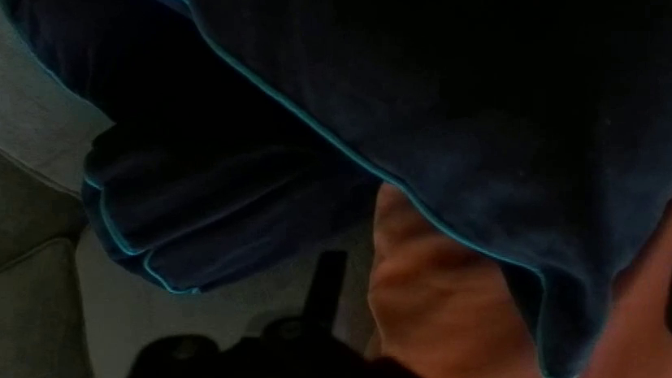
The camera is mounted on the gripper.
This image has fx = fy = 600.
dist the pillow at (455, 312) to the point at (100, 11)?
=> 32.4 cm
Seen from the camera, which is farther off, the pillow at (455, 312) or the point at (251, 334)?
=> the point at (251, 334)
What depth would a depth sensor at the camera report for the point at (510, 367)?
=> 29.9 cm
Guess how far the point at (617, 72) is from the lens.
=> 21.1 cm
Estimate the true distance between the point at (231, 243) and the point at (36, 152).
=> 37.9 cm
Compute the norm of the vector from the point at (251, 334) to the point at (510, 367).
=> 30.2 cm
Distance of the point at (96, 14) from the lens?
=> 44.4 cm
